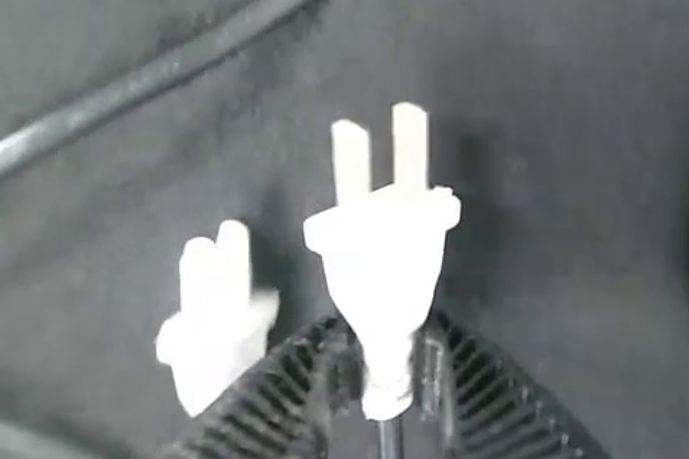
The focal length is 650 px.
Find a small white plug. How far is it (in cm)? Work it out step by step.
Position in the image: (213, 338)
Endpoints: (180, 308), (266, 333)
Apparent size = sqrt((266 - 180)**2 + (333 - 308)**2) = 90 px
Actual size ~ 1.7 cm
Distance = focal length * actual size / apparent size = 650 * 1.7 / 90 = 12.3 cm
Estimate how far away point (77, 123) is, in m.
0.12
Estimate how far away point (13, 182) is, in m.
0.13
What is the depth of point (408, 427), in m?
0.15
